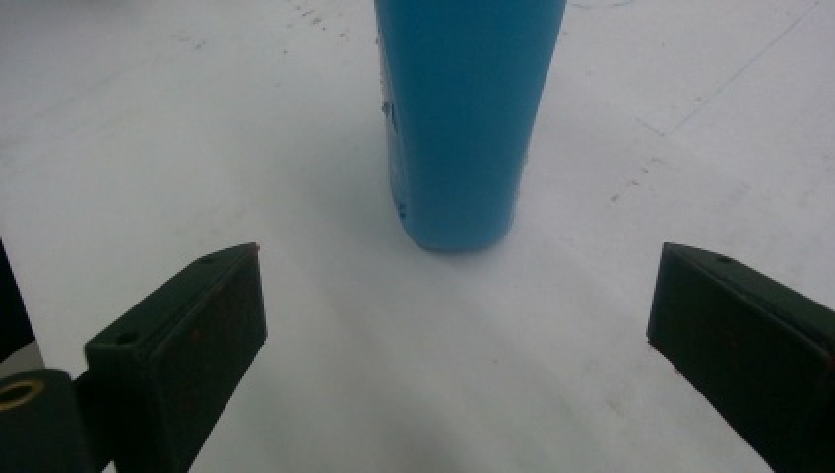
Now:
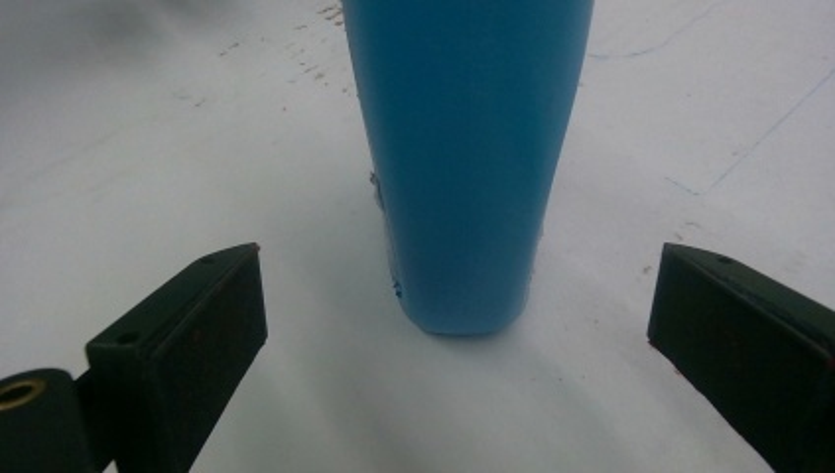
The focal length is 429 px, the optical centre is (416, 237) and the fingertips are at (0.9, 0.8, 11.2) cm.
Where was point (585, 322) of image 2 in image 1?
[562, 240]
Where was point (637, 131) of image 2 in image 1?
[614, 77]
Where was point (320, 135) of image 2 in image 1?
[321, 79]
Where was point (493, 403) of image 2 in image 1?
[487, 319]
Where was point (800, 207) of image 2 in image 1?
[749, 148]
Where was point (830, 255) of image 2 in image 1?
[768, 189]
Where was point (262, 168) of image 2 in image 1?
[268, 111]
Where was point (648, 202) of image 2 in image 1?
[620, 140]
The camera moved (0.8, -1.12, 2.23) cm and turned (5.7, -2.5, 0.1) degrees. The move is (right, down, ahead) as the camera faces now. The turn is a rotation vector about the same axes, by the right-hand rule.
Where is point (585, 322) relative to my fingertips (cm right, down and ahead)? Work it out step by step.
Match in image 1: (562, 240)
Lens distortion: small
Corrected for the turn = (562, 240) rotated by (-5.7, 2.5, -0.1) degrees = (584, 283)
Shift in y = 283 - 322 = -39 px
Pixels from centre = 283 - 237 = 46 px
Depth = (focal length · move down - pixels from centre · move ahead) / shift = (429 · (-1.12) - 46 · 2.23) / (-39) = (-480.48 - 102.58) / (-39) = -583.06 / (-39) = 15.0 cm
Right of the camera = (x - centre x) · depth / focal length = (585 - 416) · 15.0 / 429 = 5.9 cm
Down from the camera = (y - centre y) · depth / focal length = (322 - 237) · 15.0 / 429 = 3.0 cm
From the fingertips = (right, down, depth) - fingertips = (5.9, 3.0, 15.0) - (0.9, 0.8, 11.2) = (5.0, 2.2, 3.8) cm
Between the fingers? no
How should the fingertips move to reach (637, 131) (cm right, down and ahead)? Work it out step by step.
Match in image 1: (614, 77)
Lens distortion: small, but the parallax is too slight for a reliable depth
Depth ≈ 20.0 cm
Right of the camera = (x - centre x) · depth / focal length = (637 - 416) · 20.0 / 429 = 10.3 cm
Down from the camera = (y - centre y) · depth / focal length = (131 - 237) · 20.0 / 429 = -4.9 cm
From the fingertips = (right, down, depth) - fingertips = (10.3, -4.9, 20.0) - (0.9, 0.8, 11.2) = (9.4, -5.7, 8.8) cm
Between the fingers? no
